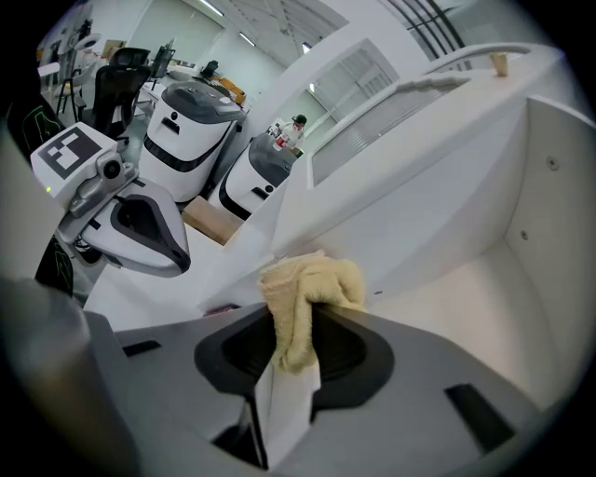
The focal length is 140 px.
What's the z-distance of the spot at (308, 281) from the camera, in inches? 3.8 inches.
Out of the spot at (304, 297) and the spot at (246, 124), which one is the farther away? The spot at (246, 124).
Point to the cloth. (312, 283)
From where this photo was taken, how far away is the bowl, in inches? Not in frame.
